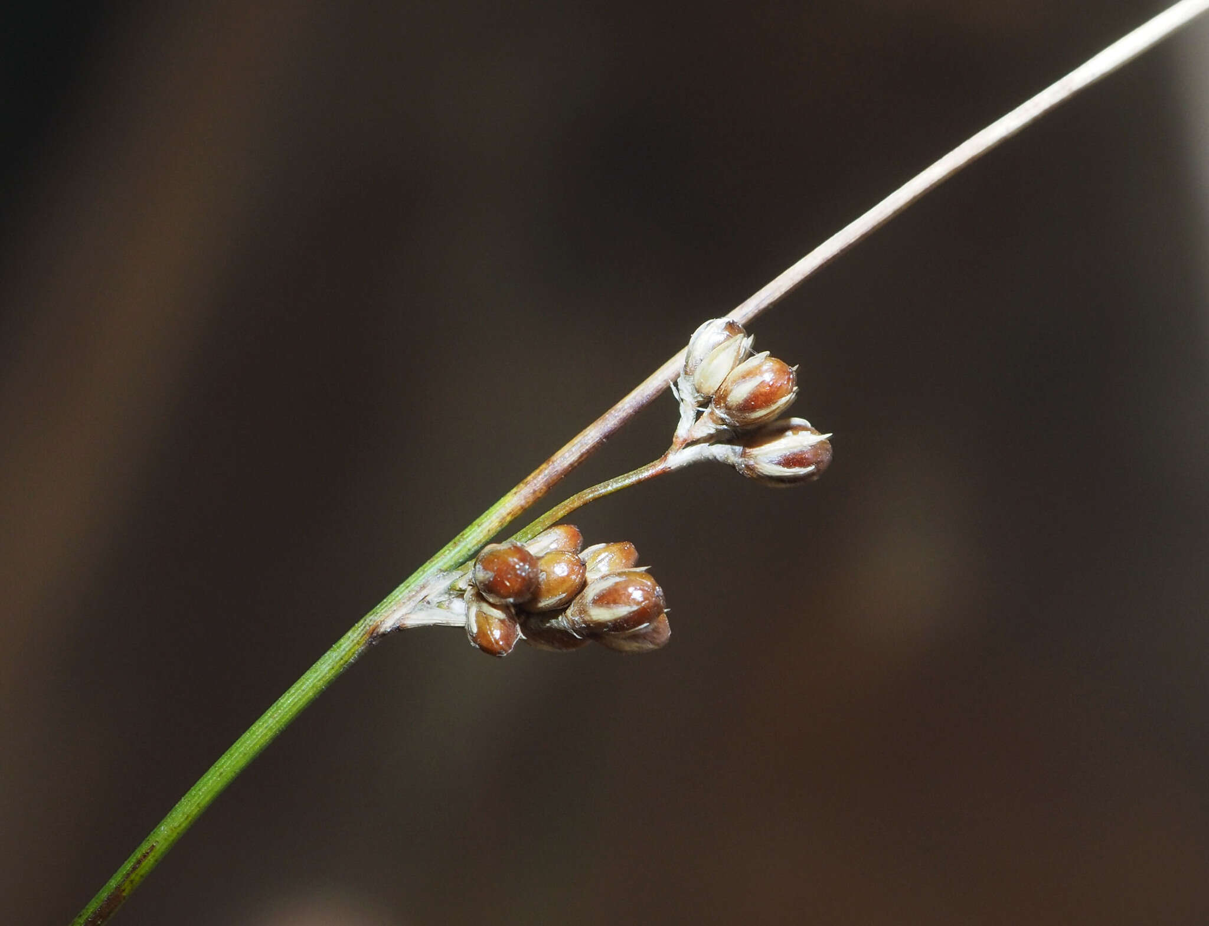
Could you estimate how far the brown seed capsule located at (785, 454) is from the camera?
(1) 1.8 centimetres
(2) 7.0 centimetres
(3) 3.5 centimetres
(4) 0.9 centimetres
3
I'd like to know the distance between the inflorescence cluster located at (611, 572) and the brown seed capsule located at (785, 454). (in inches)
0.3 inches.
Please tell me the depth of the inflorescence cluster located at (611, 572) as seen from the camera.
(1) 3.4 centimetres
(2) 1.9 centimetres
1
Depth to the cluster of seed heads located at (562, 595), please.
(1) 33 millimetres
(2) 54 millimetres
1
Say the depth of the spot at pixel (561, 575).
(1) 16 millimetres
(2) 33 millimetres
2
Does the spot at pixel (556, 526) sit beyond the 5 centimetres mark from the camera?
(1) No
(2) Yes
1
